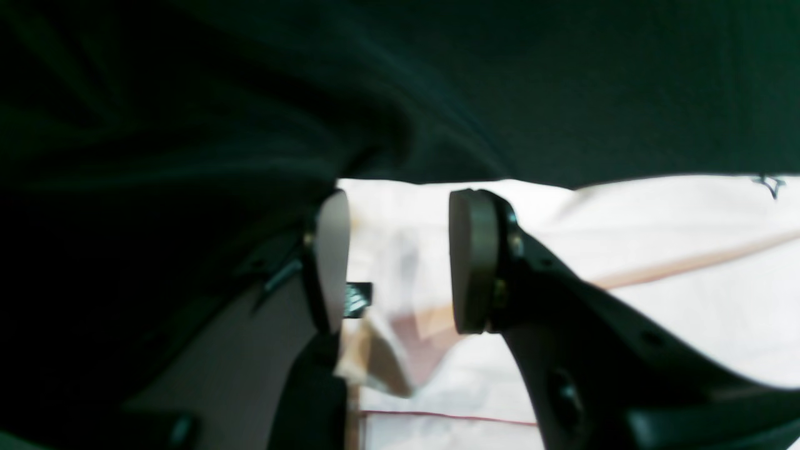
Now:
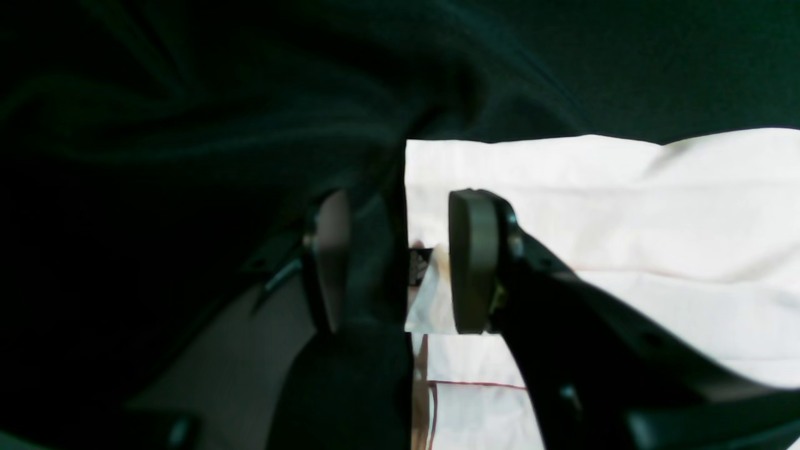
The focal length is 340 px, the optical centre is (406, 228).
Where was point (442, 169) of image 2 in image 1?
[373, 207]
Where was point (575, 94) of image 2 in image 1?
[497, 141]
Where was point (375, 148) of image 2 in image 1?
[314, 183]
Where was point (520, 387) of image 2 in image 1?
[452, 416]
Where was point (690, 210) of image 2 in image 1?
[597, 250]
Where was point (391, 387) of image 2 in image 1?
[324, 418]
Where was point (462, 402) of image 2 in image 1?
[392, 432]
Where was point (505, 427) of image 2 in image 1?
out of view
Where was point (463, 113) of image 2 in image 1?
[394, 155]
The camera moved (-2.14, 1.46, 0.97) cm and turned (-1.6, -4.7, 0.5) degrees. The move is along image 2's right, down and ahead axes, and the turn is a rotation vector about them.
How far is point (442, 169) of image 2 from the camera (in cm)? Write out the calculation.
In image 1: (373, 207)
Lens distortion: small
Without the rotation = (373, 207) rotated by (1.6, 4.7, -0.5) degrees = (401, 198)
Disparity in x = 401 - 442 = -41 px
Pixels from centre = 401 - 406 = -5 px
Depth = (focal length · move right - pixels from centre · move ahead) / disparity = (340 · (-2.14) - (-5) · 0.97) / (-41) = (-727.6 - (-4.85)) / (-41) = -722.75 / (-41) = 17.6 cm
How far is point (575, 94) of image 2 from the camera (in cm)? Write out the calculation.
In image 1: (497, 141)
Lens distortion: small
Without the rotation = (497, 141) rotated by (1.6, 4.7, -0.5) degrees = (528, 127)
Disparity in x = 528 - 575 = -47 px
Pixels from centre = 528 - 406 = 122 px
Depth = (focal length · move right - pixels from centre · move ahead) / disparity = (340 · (-2.14) - 122 · 0.97) / (-47) = (-727.6 - 118.34) / (-47) = -845.94 / (-47) = 18.0 cm
